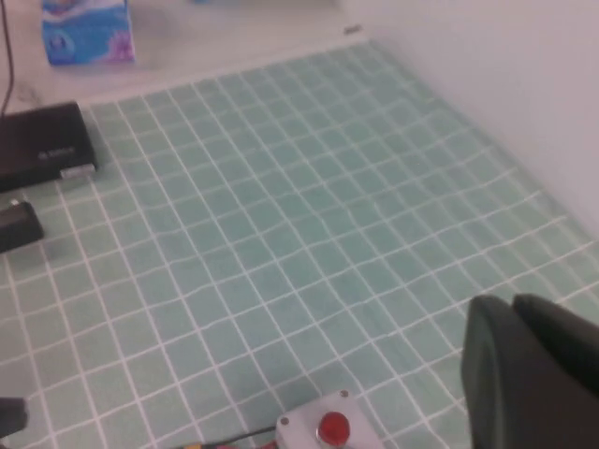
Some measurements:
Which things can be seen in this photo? A blue-and-white package, black box-like objects, a grey device with a red button, a cable, and a green gridded surface
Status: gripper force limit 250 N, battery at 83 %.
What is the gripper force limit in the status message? 250 N
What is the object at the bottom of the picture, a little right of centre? It is a light grey box-shaped device with a round red button on top.
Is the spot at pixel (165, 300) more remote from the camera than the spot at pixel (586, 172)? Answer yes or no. No.
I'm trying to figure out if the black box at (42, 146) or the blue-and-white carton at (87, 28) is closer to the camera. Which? black box
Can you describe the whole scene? A pale green surface marked with a light grid fills most of the view, and its middle is empty. Dark box-like objects sit along the left side, with a blue-and-white package at the upper left. A grey device with a red button is at the bottom, and a large dark shape blocks the lower right corner.
